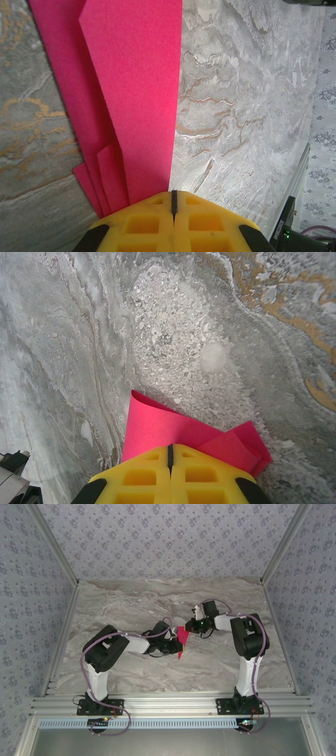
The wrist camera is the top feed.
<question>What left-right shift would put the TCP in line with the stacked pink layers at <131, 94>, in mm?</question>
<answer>14 mm to the left</answer>
